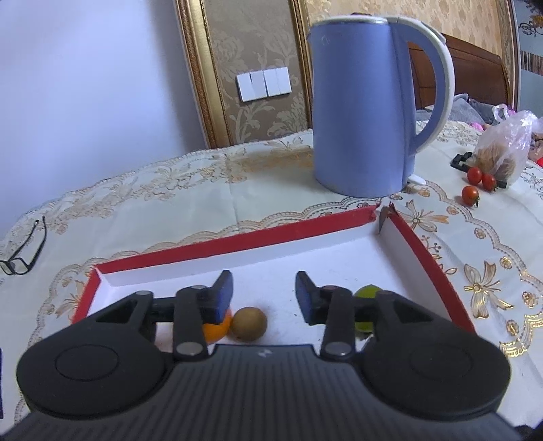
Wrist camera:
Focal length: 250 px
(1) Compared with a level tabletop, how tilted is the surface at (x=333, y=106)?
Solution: about 86°
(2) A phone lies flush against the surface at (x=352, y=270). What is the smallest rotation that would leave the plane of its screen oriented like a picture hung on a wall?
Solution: about 88°
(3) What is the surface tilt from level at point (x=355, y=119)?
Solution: about 85°
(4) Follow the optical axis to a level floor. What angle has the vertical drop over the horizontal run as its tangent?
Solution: about 37°
